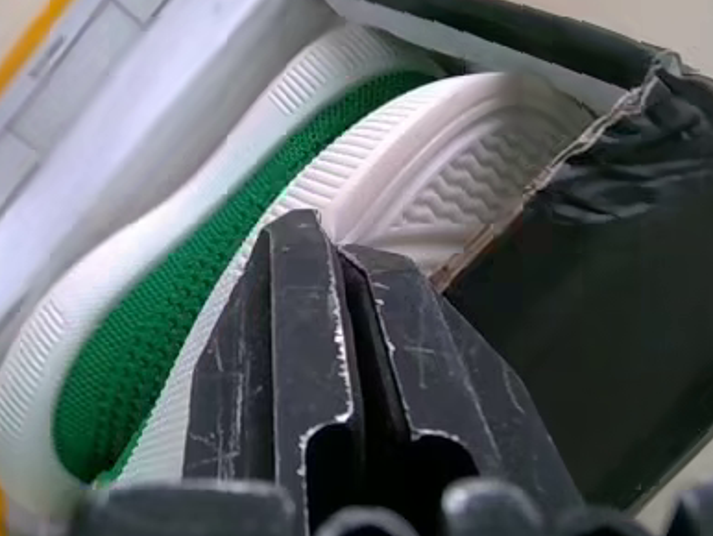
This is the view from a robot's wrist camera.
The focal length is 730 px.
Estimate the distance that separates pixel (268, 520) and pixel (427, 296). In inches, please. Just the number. 1.3
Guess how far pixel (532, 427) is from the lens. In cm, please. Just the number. 6.5
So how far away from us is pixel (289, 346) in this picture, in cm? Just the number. 6.6
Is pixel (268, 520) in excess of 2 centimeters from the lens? Yes.
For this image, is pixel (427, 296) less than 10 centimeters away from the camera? Yes.
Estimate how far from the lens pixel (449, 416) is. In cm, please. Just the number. 6.3
